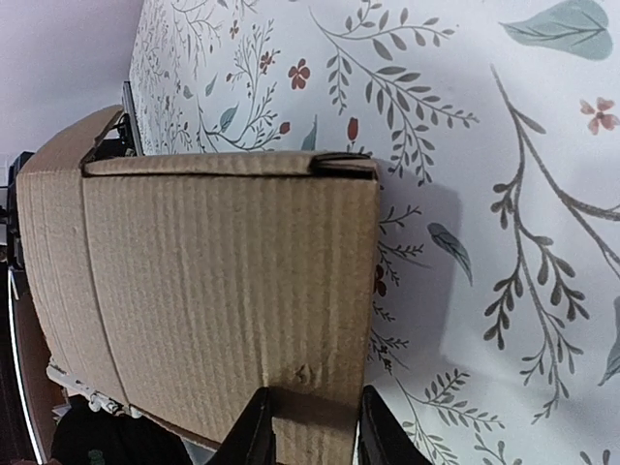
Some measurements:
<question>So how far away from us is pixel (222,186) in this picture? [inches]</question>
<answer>around 3.1 inches</answer>
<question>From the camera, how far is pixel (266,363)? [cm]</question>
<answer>around 8.8 centimeters</answer>
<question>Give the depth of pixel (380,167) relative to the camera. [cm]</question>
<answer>around 12.3 centimeters</answer>
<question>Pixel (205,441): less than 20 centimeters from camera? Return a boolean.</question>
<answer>true</answer>
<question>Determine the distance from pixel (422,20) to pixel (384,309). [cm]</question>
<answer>around 11.2 centimeters</answer>
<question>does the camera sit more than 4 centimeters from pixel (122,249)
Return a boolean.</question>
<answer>true</answer>
